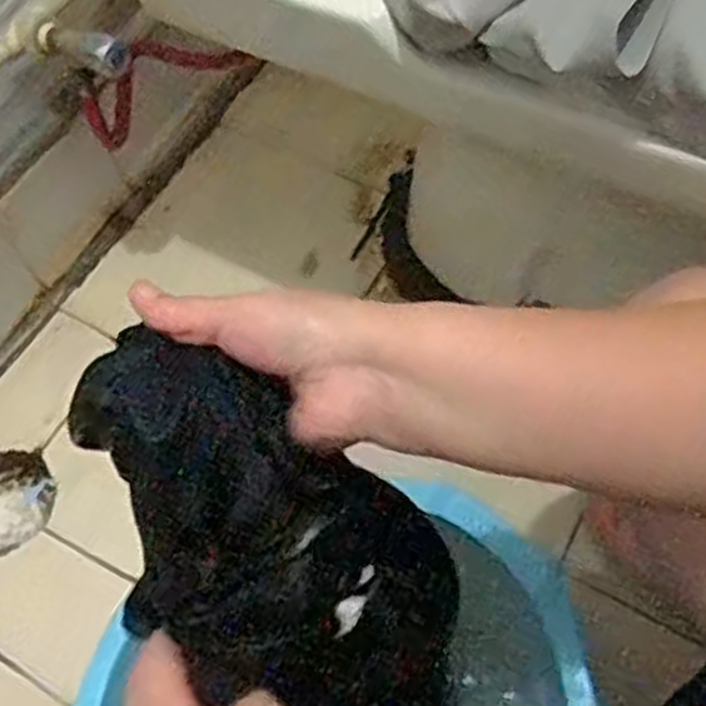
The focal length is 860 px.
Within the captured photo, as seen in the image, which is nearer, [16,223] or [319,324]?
[319,324]

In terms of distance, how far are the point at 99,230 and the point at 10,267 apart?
0.336 feet

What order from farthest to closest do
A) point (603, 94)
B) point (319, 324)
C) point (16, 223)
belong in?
1. point (16, 223)
2. point (603, 94)
3. point (319, 324)

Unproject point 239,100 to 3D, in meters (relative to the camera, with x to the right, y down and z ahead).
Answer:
(-0.132, -0.301, 1.007)

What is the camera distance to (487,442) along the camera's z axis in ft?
1.132

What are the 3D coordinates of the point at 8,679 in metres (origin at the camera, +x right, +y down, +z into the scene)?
(-0.299, 0.282, 0.805)

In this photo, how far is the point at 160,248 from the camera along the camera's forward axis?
1014mm

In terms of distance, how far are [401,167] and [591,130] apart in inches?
20.23

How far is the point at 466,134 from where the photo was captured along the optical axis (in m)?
0.586

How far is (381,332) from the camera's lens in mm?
343

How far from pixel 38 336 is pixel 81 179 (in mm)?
182

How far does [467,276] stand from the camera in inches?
35.30

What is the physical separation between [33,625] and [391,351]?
0.619m

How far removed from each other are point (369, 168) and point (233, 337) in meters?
0.685

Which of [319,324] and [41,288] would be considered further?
[41,288]

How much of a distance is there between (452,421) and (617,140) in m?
0.239

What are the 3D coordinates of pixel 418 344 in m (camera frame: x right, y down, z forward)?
(0.027, -0.004, 0.342)

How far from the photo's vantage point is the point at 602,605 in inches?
23.44

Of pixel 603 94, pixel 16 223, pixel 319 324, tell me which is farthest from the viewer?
pixel 16 223

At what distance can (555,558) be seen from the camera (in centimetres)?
60.5

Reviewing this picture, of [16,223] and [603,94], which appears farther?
[16,223]

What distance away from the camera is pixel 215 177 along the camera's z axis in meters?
1.025

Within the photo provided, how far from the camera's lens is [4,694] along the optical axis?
799 mm
